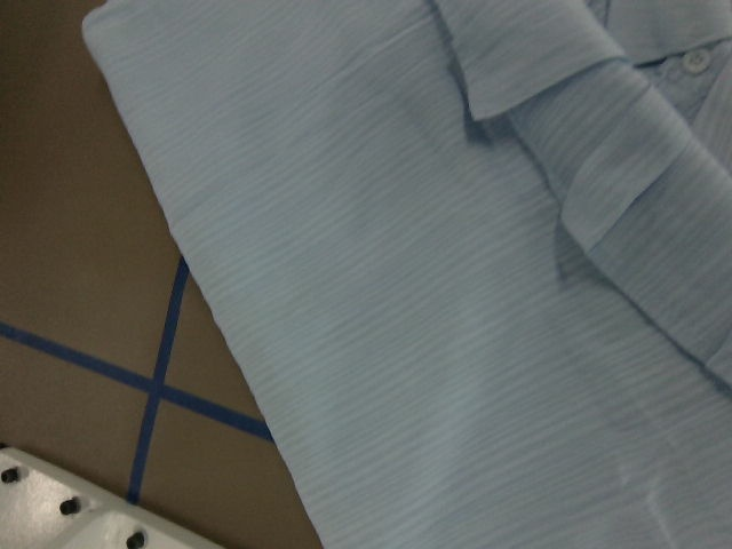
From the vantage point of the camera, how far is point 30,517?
37.2 centimetres

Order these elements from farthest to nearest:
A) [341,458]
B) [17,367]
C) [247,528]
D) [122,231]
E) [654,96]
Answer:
[17,367]
[122,231]
[247,528]
[341,458]
[654,96]

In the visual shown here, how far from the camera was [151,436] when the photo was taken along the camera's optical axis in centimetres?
35.1

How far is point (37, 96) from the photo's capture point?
41.1cm

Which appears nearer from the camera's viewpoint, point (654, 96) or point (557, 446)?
point (654, 96)

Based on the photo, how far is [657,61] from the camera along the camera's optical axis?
0.868 ft

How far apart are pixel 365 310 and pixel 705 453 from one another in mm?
181

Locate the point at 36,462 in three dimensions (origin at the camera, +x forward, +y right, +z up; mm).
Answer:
(378, -238, -136)

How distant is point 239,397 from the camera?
332 millimetres

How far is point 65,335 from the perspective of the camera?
0.382 meters

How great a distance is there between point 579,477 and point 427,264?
0.435 ft

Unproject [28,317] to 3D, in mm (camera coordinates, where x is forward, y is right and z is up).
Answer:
(395, -254, -33)

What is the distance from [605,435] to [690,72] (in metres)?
0.183

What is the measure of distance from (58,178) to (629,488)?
423mm

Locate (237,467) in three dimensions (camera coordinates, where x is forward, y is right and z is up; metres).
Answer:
(0.329, -0.081, -0.121)

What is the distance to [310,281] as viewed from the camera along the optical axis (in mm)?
317

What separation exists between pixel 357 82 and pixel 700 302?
216mm

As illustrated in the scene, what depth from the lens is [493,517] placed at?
0.899ft

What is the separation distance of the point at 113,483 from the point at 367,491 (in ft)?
0.611

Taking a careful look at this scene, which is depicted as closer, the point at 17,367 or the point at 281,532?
the point at 281,532

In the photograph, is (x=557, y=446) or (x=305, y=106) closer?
(x=557, y=446)

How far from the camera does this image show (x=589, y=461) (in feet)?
0.858

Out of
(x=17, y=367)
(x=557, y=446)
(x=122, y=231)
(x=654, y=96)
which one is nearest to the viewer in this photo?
(x=654, y=96)
